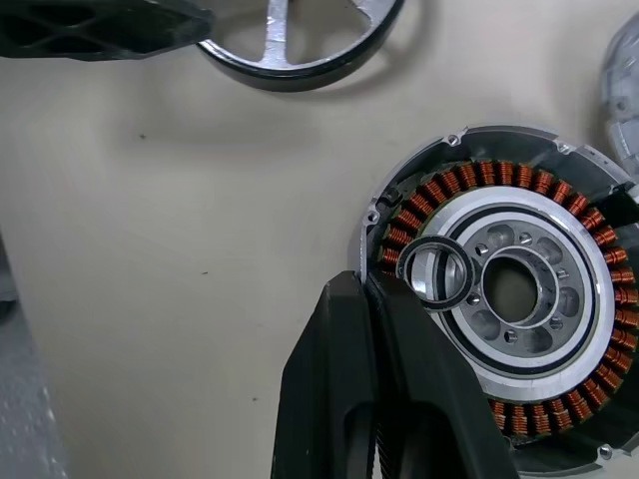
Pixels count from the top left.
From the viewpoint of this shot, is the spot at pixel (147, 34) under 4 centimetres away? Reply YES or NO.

NO

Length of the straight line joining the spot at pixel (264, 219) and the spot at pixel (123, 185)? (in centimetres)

I'd say 4.6 centimetres.

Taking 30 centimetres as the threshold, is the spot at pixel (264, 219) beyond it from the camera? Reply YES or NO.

NO

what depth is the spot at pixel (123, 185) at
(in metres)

It's about 0.125 metres away.

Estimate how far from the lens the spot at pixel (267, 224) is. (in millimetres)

About 126 millimetres from the camera.

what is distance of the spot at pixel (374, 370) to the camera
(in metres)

About 0.061 metres.

